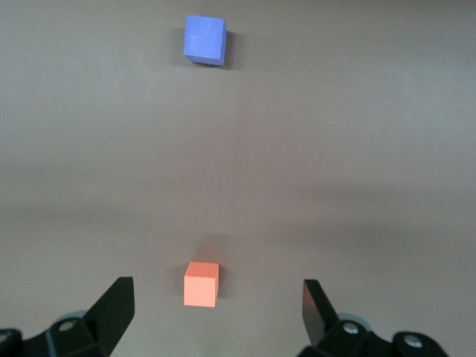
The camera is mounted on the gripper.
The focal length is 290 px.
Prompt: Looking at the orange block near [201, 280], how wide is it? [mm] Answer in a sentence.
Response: The real width of the orange block near [201, 280] is roughly 64mm.

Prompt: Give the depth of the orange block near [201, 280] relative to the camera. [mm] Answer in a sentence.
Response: Looking through the camera, the orange block near [201, 280] is about 547mm away.

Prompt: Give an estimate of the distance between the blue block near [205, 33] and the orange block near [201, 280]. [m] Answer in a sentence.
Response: The segment joining the blue block near [205, 33] and the orange block near [201, 280] has a length of 0.435m.

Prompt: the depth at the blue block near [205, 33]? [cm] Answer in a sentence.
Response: The range from the camera to the blue block near [205, 33] is 45.3cm.

